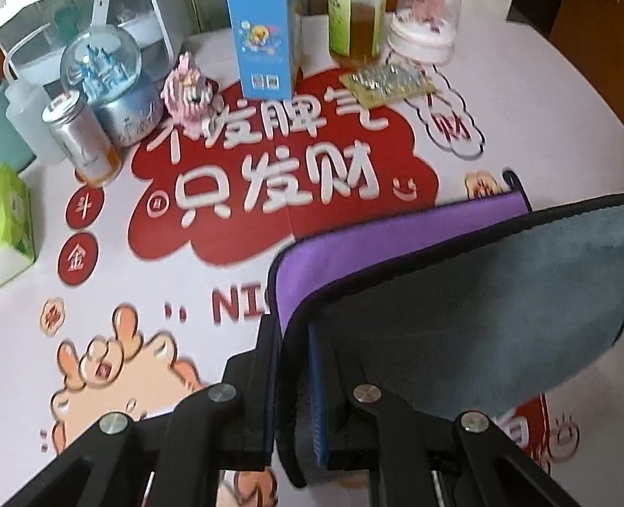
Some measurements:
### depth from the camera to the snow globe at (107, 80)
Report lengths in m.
About 0.311 metres.

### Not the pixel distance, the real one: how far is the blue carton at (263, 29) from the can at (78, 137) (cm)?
About 22.6 centimetres.

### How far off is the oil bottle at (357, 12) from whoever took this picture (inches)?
About 13.8 inches.

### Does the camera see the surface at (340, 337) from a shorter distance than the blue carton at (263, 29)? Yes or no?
Yes.

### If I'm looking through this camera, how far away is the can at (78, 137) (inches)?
About 11.4 inches.

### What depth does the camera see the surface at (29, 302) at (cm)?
About 28.9 centimetres.

